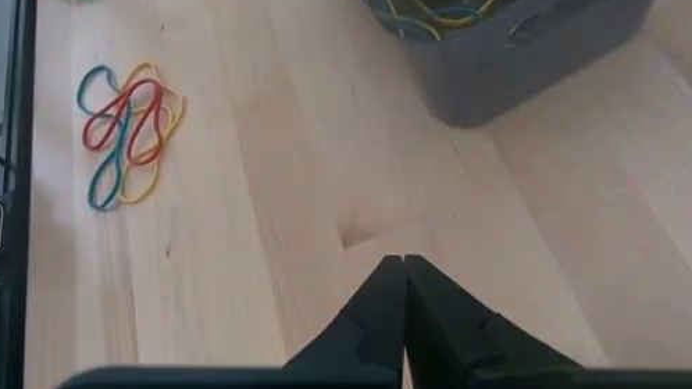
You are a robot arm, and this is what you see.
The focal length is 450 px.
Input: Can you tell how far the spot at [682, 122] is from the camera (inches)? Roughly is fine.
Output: 8 inches
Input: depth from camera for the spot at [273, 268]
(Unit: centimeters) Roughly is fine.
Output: 25 centimeters
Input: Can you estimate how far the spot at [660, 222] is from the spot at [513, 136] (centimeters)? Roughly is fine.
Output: 8 centimeters
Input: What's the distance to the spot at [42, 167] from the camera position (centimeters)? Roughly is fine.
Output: 37 centimeters
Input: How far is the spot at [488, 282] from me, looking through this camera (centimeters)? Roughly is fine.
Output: 21 centimeters
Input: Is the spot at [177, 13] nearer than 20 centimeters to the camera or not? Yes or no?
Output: No
